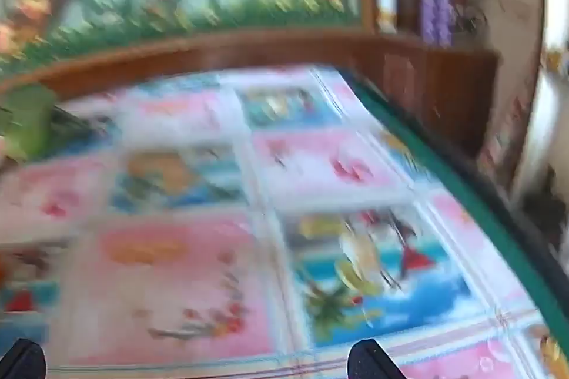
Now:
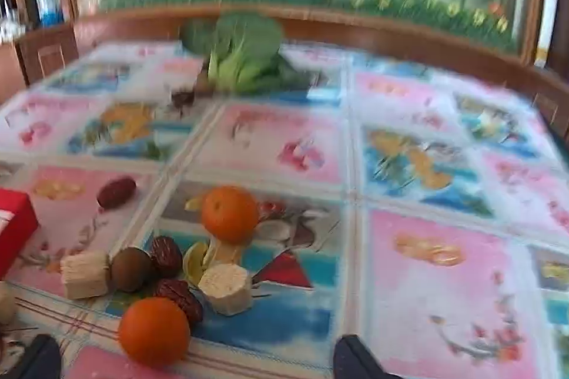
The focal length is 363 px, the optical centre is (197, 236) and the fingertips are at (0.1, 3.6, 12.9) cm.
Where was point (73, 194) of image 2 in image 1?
out of view
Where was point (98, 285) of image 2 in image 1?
out of view
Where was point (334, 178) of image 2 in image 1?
[80, 213]
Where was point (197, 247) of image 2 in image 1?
out of view
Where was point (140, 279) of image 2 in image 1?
out of view
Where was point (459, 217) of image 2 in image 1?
[199, 212]
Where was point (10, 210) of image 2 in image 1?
out of view
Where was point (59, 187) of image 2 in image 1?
out of view
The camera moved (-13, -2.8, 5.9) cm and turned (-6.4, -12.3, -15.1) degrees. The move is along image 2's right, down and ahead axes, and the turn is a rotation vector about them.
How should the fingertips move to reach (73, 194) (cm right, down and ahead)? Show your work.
Match in image 1: out of view, so can't triangulate
Depth: about 27.7 cm
Right of the camera: about -9.8 cm
Down from the camera: about -3.4 cm
Offset = (right, down, depth) - fingertips = (-9.8, -3.4, 27.7) - (0.1, 3.6, 12.9) = (-9.9, -7.0, 14.8) cm
Between the fingers? no
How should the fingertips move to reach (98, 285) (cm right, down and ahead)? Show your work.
Match in image 1: out of view, so can't triangulate
Depth: about 19.1 cm
Right of the camera: about -5.4 cm
Down from the camera: about 2.7 cm
Offset = (right, down, depth) - fingertips = (-5.4, 2.7, 19.1) - (0.1, 3.6, 12.9) = (-5.5, -0.9, 6.2) cm
Between the fingers? no
